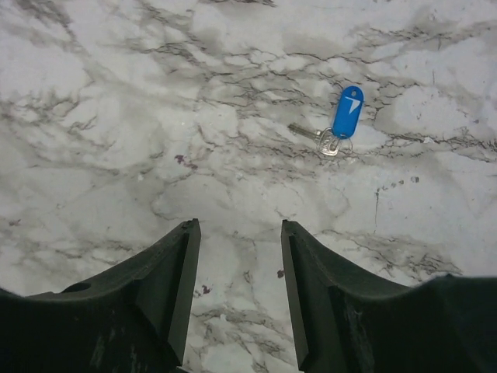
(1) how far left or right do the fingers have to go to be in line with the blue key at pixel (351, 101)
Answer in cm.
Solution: 9.9 cm to the right
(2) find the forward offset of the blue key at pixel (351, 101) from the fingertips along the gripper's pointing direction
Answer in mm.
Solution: 159 mm
